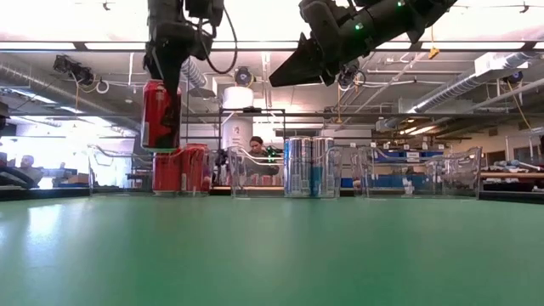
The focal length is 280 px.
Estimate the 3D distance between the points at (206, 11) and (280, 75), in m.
0.23
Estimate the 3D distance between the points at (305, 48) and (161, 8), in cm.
27.3
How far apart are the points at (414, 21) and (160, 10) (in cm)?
39.9
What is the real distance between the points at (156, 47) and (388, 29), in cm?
34.0
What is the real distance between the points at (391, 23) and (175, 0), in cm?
36.2
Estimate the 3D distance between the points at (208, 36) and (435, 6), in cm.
36.7
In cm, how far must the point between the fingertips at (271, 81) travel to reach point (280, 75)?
2.2
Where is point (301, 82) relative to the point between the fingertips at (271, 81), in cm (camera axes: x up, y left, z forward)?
-0.1, -4.5, 0.6
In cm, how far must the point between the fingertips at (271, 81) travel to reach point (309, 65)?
6.6
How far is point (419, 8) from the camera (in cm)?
37.9
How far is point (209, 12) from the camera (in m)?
0.52
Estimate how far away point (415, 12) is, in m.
0.36
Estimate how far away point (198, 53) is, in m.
0.54
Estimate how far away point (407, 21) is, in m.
0.36
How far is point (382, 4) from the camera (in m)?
0.36
